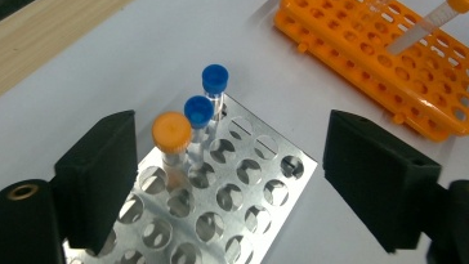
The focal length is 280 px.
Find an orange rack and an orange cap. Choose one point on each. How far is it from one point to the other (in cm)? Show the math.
Orange rack: at (421, 80), depth ≈ 29.9 cm
Orange cap: at (170, 130), depth ≈ 14.6 cm
Difference in the image plane ≈ 25.5 cm
Depth difference = 29.9 - 14.6 = 15.3 cm
Straight-line distance = √(difference in the image plane² + depth difference²) = √(25.5² + 15.3²) = 29.7 cm
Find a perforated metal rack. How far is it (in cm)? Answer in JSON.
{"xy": [202, 215], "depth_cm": 18.1}
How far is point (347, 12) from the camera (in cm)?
32.6
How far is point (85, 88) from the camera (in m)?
0.285
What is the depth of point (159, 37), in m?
0.325
